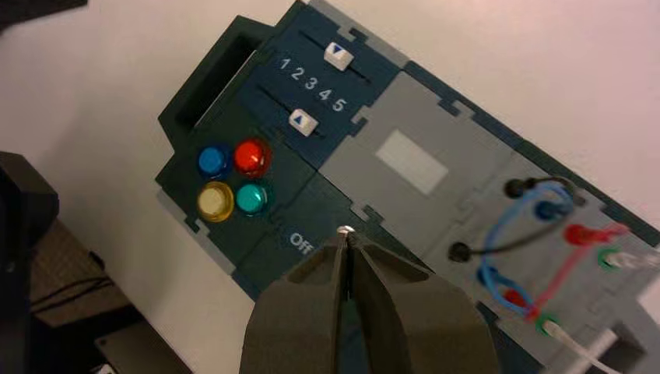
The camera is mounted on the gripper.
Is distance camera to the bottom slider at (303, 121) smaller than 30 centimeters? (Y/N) Y
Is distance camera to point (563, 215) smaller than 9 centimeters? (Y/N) N
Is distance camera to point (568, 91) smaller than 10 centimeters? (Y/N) N
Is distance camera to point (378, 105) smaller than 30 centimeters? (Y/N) Y
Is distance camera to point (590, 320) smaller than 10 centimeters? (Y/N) N
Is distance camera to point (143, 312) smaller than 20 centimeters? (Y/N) N
